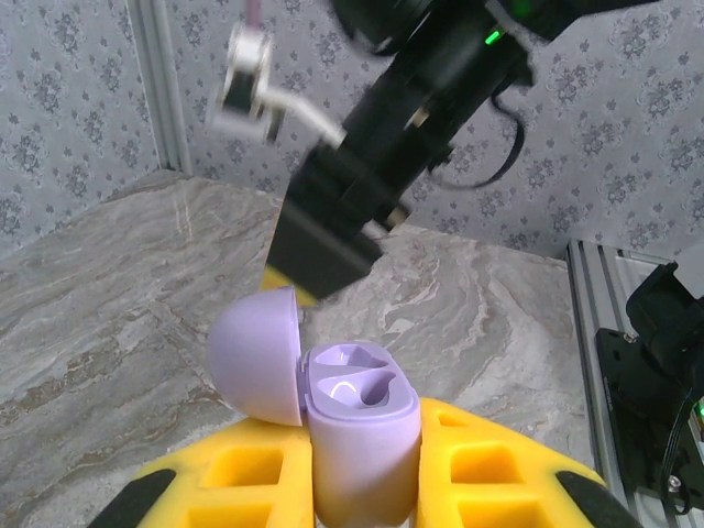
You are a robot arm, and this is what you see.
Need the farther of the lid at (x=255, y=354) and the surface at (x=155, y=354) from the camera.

surface at (x=155, y=354)

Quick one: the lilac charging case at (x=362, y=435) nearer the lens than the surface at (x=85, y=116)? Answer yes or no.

yes

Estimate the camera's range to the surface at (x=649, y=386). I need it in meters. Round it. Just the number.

0.39

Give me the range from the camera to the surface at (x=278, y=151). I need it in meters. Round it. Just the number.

0.78

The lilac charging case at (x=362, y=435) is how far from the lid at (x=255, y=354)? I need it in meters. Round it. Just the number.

0.02

